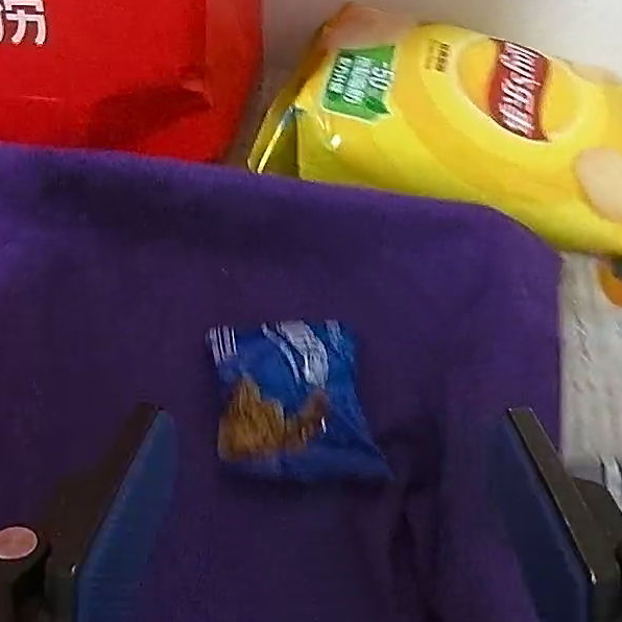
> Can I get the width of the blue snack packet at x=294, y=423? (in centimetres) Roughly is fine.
4 centimetres
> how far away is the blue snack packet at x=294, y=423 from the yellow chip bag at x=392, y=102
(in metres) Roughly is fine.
0.14 metres
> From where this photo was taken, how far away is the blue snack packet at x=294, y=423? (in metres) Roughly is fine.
0.20 metres
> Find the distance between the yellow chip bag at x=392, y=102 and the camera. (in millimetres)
262 millimetres
